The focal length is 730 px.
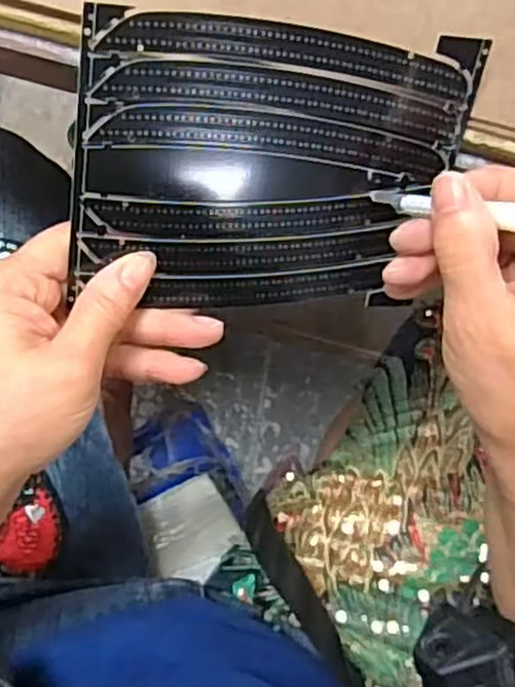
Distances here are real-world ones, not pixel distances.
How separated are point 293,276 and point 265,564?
246mm

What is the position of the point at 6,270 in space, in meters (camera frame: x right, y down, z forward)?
(-0.094, -0.027, 0.262)

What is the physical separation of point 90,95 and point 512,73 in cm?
17.7

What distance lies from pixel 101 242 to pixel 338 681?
0.275 metres

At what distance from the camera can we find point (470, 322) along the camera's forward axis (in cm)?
27.3

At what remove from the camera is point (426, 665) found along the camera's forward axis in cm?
32.2

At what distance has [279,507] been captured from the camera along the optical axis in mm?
549

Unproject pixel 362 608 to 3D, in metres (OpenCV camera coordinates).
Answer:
(0.062, 0.161, 0.484)

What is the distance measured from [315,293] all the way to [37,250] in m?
0.122

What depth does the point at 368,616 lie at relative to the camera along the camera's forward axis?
18.91 inches

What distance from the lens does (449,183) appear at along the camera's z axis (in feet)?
0.898

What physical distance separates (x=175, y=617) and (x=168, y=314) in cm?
17.7

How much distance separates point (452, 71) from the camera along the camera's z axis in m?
0.288

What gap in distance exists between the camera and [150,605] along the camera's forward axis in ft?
1.316

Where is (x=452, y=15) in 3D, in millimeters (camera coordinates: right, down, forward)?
(81, -138, 304)

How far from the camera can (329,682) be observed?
402 millimetres

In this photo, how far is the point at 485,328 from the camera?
27.2 cm
